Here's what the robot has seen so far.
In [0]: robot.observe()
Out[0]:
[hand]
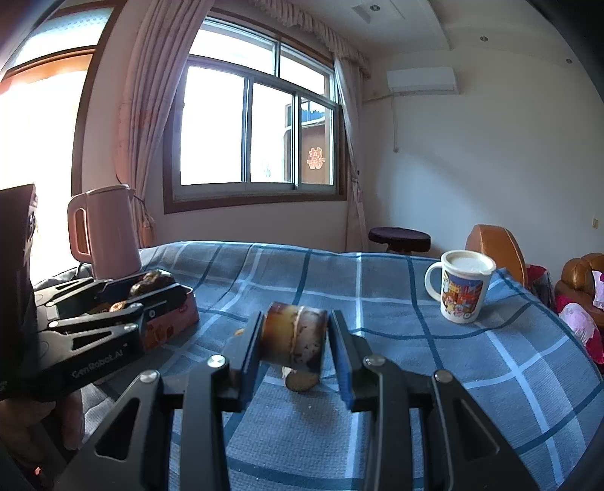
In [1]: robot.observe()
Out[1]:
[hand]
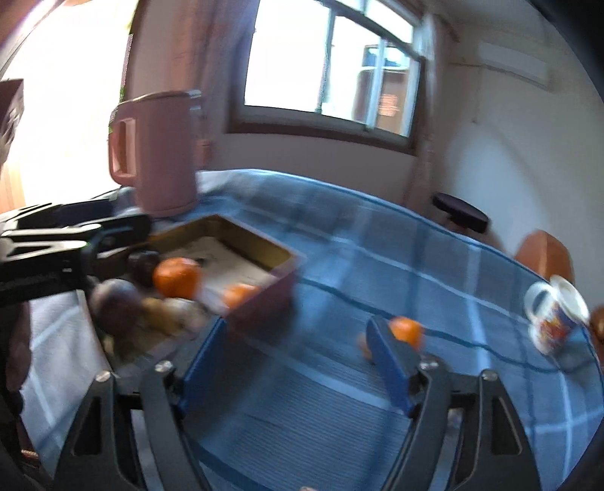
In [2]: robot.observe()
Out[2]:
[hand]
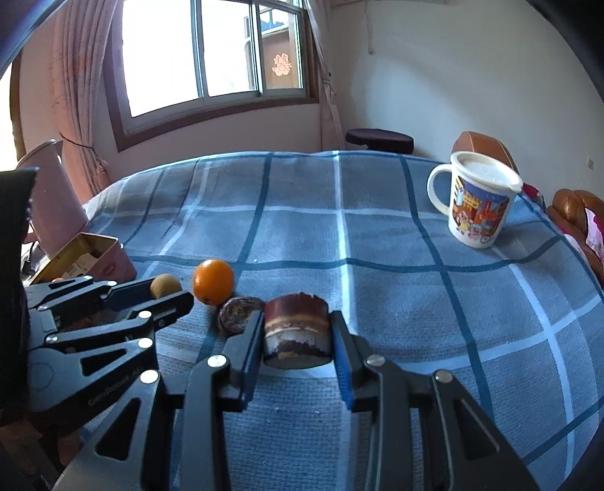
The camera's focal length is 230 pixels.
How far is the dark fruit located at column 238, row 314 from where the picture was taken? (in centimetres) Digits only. 15.1
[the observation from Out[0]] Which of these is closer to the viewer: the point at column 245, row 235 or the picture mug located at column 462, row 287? picture mug located at column 462, row 287
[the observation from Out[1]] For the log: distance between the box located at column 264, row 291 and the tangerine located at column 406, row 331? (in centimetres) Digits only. 13.0
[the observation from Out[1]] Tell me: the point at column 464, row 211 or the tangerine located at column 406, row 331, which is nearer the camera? tangerine located at column 406, row 331
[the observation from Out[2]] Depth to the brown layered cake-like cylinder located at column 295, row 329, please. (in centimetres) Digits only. 9.7
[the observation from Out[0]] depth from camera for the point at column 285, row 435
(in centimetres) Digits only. 14.9
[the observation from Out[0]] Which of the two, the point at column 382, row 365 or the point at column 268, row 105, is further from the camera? point at column 268, row 105
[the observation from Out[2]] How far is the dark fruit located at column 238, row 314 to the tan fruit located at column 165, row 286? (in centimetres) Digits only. 5.8
